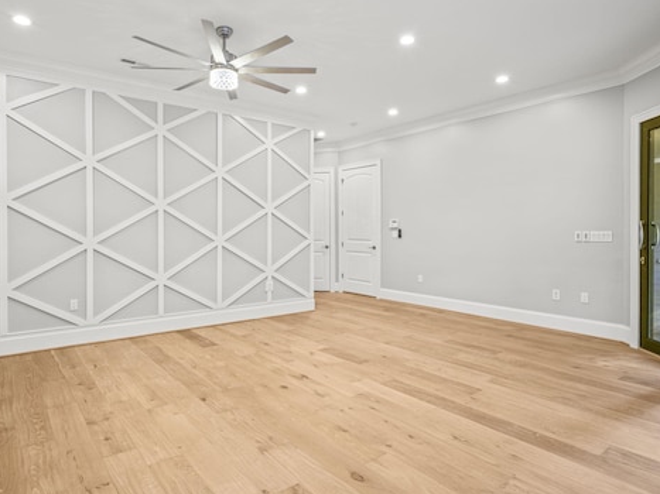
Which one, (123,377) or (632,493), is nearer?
(632,493)

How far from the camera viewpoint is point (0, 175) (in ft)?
11.4

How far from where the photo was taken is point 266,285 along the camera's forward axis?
18.2 feet

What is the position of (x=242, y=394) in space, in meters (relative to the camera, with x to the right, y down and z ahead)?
(-0.66, 1.09, 2.88)

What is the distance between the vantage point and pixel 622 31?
3.69m

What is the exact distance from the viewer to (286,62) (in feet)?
13.1

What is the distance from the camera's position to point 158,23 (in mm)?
3076

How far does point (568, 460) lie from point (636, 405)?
1.15 m

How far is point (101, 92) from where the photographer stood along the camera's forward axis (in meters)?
4.06

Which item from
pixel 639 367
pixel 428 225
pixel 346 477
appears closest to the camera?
pixel 346 477

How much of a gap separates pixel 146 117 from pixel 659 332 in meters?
5.85

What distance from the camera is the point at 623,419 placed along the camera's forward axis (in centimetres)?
273

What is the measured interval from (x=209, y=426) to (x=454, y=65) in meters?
4.12

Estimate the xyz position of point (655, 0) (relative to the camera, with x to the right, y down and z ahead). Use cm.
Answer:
(243, -187, 320)

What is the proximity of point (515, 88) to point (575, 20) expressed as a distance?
1.65m

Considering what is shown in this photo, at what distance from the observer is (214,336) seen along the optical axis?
4.44 meters

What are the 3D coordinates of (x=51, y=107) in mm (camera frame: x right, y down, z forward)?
(-2902, -1448, 3765)

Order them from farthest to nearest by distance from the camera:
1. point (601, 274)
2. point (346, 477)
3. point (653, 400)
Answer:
point (601, 274) → point (653, 400) → point (346, 477)

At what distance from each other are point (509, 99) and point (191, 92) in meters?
4.11

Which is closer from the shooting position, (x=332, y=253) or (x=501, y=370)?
(x=501, y=370)

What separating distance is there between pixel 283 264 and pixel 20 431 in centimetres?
382

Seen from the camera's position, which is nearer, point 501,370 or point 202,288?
point 501,370

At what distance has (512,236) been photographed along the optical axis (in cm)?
556
